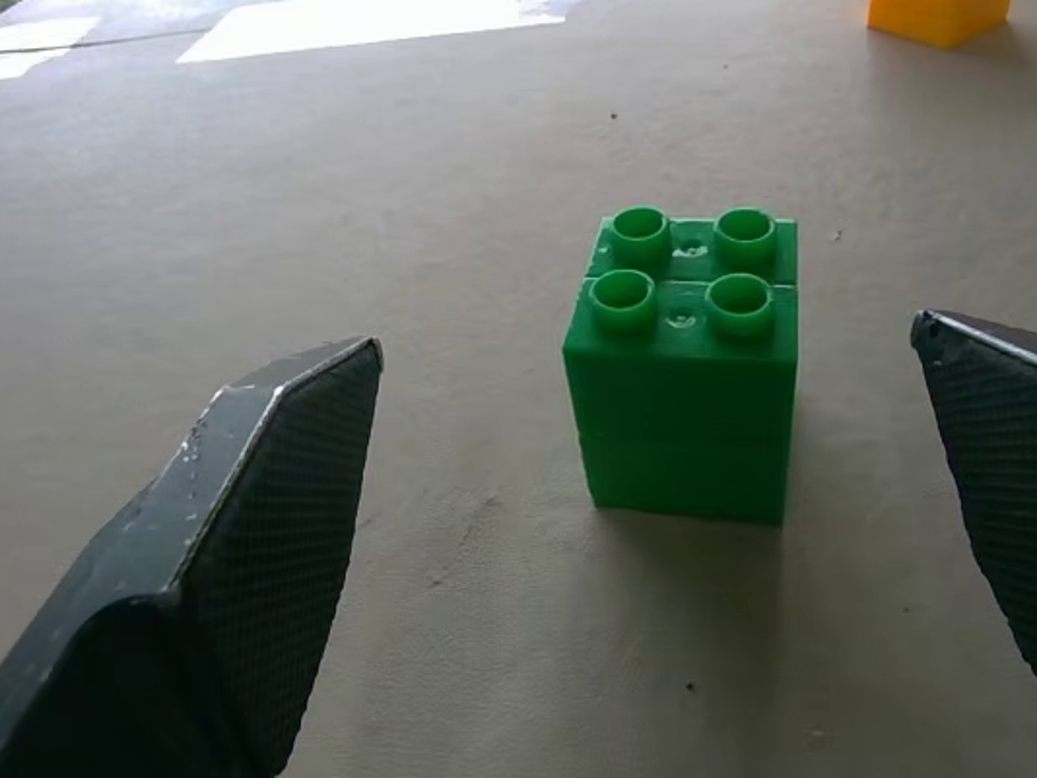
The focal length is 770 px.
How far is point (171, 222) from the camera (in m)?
0.226
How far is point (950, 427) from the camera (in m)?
0.094
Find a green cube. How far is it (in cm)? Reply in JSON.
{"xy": [684, 359], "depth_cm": 10.7}
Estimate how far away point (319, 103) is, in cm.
27.2
